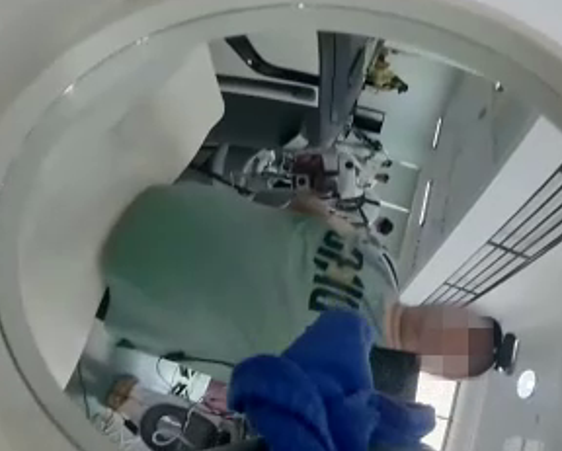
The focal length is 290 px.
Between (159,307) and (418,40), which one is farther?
(159,307)

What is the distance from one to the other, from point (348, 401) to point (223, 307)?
0.546m

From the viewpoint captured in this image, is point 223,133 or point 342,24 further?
point 223,133

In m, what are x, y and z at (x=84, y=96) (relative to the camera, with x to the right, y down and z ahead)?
(-0.226, -0.156, 0.318)

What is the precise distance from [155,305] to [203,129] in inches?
19.91

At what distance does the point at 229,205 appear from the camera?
736mm

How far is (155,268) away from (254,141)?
73.7 cm

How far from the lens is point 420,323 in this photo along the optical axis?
60.6cm

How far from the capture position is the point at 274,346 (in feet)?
1.920

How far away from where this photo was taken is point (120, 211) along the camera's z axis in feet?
2.137

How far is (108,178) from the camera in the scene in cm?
58.8

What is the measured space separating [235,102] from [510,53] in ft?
3.019

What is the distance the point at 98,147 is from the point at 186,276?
306mm

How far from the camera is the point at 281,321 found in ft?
1.940

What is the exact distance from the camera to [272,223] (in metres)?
0.712

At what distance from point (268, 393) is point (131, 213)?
0.678m

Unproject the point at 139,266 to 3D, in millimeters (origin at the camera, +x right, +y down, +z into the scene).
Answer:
(-310, 79, 625)

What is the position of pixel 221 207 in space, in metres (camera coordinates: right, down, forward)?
(-0.143, -0.044, 0.723)

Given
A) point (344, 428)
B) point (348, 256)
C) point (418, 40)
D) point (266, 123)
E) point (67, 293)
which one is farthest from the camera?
point (266, 123)

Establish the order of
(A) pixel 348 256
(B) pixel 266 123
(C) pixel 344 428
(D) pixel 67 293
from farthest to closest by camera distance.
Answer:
(B) pixel 266 123, (A) pixel 348 256, (D) pixel 67 293, (C) pixel 344 428

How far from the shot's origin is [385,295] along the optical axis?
66.6 centimetres

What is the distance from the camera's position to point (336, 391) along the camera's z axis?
0.089 meters

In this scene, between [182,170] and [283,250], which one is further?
[182,170]
